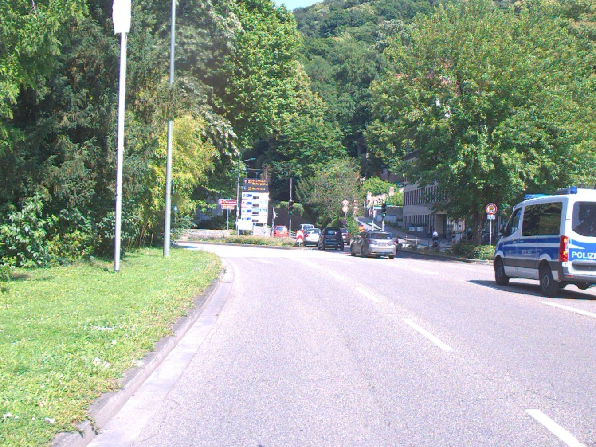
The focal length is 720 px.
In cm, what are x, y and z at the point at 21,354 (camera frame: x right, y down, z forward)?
(-273, 124, 723)

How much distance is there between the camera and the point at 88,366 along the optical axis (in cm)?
687

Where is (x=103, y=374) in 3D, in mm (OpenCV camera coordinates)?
(-1767, 1307, 6608)

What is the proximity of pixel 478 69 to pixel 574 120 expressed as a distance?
833cm

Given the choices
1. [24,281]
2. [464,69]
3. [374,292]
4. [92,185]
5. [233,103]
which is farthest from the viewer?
[233,103]

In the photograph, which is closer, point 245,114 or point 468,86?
point 468,86

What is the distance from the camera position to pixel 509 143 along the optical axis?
4133cm

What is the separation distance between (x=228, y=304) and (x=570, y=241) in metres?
7.80

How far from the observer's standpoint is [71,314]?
10.2 m

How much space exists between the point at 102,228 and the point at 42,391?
56.4 feet

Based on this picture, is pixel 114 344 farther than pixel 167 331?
No

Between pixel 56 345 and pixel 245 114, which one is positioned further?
pixel 245 114

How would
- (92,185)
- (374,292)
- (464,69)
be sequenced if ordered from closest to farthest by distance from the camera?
(374,292), (92,185), (464,69)

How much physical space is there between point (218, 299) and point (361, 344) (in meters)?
6.29

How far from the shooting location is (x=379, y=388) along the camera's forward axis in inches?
268

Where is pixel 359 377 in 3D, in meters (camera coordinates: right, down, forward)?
(0.63, 1.49, 7.30)

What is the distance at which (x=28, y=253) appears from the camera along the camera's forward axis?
1881 cm

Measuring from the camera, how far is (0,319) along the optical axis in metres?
9.54

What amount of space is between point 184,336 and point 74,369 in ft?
11.2

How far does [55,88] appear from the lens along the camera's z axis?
18.3 m

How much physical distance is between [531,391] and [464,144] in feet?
109

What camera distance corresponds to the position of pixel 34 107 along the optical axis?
19.2 metres

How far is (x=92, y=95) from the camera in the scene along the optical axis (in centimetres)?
2039
